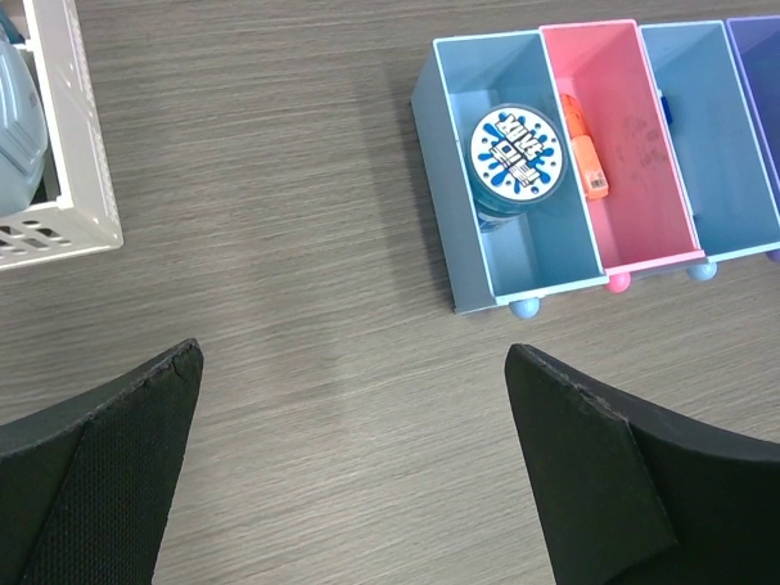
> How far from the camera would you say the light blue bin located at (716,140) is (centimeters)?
37.2 centimetres
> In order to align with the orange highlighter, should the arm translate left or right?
Right
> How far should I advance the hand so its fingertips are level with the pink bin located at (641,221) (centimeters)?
18.7 centimetres
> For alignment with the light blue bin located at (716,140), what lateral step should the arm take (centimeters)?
Right by 26.4 centimetres
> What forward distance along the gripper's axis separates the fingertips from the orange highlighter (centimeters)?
21.8 centimetres
